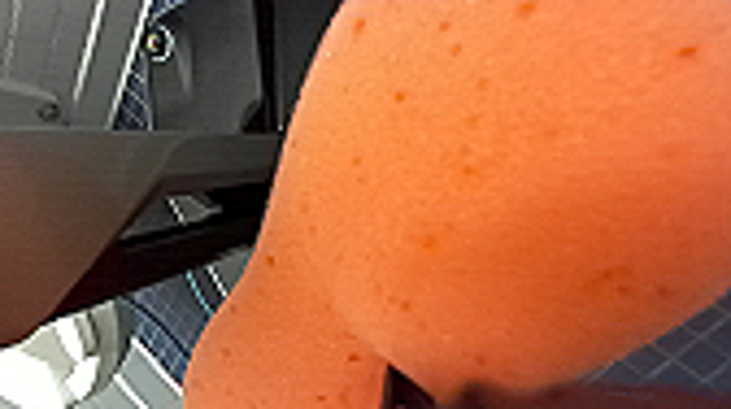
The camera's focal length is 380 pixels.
1. Roughly how much farther back than the black panel @ (211, 71) is the spot at pixel (150, 341)?
527 mm.
2. For this image, determine the depth of the spot at pixel (71, 271).
151 mm.
3. Depth reading at the round screw @ (158, 50)?
563 mm.
4. depth from camera for the wide dark grey plate @ (106, 180)
167 mm.
5. Could you tell me how far apart the spot at pixel (228, 180) and the black panel @ (211, 71) really are?
375 mm.
6. Could you estimate how far the spot at pixel (137, 36) is from the camera?
958 mm.
7. Quick one: the spot at pixel (89, 67) or the spot at pixel (228, 180), which is farther out from the camera?
The spot at pixel (89, 67).
8. How far back from the lens is the spot at pixel (110, 67)?
1011 mm.
